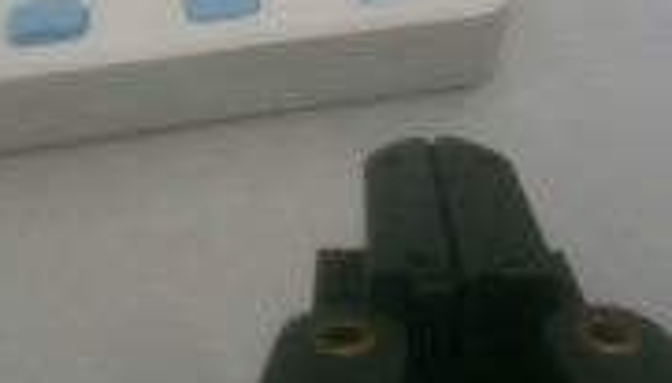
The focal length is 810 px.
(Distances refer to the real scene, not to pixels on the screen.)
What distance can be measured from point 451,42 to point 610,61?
0.06 m

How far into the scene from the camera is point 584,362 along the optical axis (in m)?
0.07

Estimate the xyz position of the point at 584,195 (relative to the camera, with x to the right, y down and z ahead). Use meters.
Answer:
(0.063, 0.001, 0.204)

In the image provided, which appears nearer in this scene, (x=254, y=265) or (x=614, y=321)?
(x=614, y=321)

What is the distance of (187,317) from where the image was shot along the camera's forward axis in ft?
0.61

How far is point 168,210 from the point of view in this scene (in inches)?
7.96

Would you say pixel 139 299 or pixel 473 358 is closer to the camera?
pixel 473 358

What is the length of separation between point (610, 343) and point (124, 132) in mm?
163

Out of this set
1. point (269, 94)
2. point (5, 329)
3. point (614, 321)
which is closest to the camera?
point (614, 321)

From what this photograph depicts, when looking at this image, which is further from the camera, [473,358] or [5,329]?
[5,329]

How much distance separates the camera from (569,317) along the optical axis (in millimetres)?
73

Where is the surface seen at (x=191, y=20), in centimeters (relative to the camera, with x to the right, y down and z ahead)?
(-3.5, -4.2, 19.6)

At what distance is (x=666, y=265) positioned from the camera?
0.19m

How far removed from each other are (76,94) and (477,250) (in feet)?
0.47

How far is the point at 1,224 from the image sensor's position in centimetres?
20.0

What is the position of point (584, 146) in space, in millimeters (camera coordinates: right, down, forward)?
(66, -12, 212)

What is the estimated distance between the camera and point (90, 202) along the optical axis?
0.20m

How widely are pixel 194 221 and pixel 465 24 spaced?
0.08 m

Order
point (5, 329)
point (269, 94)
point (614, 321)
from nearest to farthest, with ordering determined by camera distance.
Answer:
point (614, 321), point (5, 329), point (269, 94)

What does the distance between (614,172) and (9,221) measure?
6.02 inches

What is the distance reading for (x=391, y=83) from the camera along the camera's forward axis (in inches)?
8.43

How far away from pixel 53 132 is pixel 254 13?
0.193ft

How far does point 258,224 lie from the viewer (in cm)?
19.9
